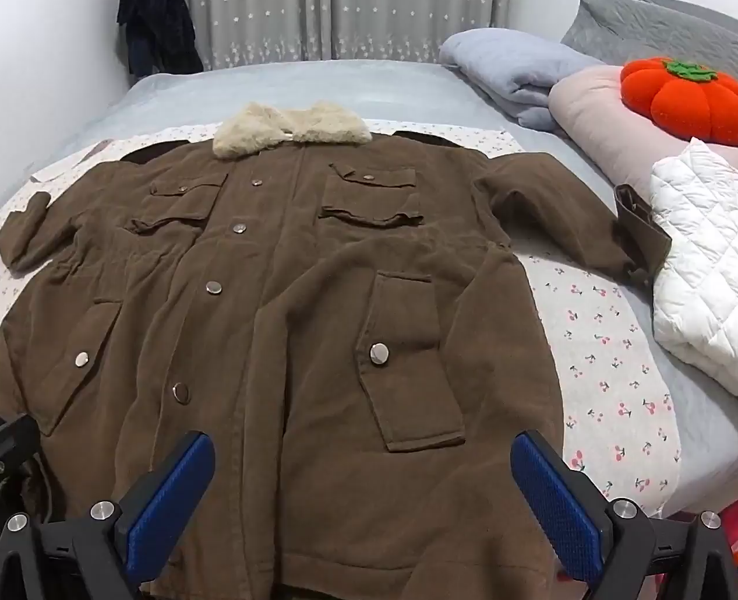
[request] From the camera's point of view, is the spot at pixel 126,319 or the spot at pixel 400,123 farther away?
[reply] the spot at pixel 400,123
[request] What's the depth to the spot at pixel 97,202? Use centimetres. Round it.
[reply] 41 cm
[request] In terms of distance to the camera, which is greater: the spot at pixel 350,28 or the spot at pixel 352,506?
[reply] the spot at pixel 350,28
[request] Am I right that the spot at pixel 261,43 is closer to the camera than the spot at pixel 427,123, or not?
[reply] no
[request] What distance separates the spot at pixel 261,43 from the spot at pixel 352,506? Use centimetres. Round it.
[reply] 252 cm
